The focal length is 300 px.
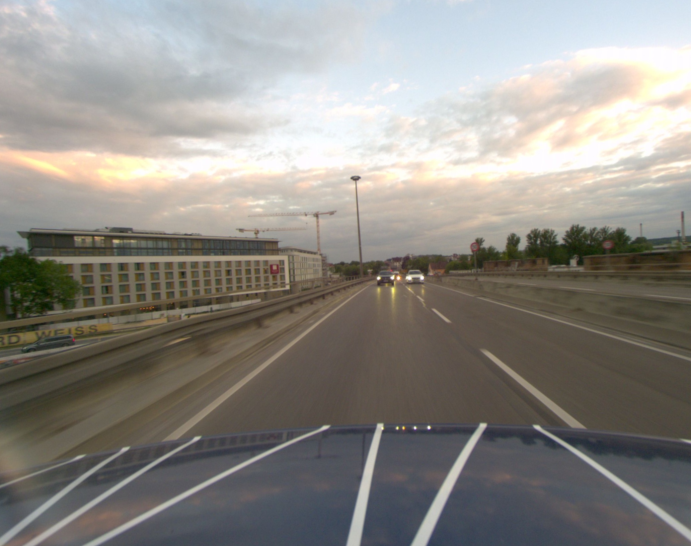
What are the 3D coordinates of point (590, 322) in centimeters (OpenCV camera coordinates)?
(654, 132, 735)

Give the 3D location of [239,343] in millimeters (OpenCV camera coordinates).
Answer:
(-2170, 1505, 6834)

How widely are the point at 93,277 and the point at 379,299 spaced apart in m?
94.9

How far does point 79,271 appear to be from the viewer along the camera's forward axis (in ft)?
275

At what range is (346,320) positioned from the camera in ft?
33.2

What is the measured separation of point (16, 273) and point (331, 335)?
7941 cm

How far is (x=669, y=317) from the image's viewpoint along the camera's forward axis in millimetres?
5491

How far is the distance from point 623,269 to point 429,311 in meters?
19.4

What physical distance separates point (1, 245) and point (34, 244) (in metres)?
19.4

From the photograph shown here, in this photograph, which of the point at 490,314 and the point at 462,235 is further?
the point at 462,235

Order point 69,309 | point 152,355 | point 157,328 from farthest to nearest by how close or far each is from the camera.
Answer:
point 69,309 → point 157,328 → point 152,355

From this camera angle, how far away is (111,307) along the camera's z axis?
88023 millimetres

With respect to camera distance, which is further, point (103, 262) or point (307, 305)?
point (103, 262)

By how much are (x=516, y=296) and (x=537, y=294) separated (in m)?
1.93

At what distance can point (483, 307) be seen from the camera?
11998mm

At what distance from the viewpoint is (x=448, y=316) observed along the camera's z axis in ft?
33.3

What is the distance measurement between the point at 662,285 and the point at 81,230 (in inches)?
4311

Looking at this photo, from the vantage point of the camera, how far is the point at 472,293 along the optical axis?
17.5 meters

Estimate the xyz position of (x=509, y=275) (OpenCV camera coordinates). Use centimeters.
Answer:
(2103, 31, 3624)

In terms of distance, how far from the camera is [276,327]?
865 cm

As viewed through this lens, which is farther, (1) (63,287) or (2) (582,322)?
(1) (63,287)

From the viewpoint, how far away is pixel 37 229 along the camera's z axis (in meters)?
80.7

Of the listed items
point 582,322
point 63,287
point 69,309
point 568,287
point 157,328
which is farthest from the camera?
point 69,309
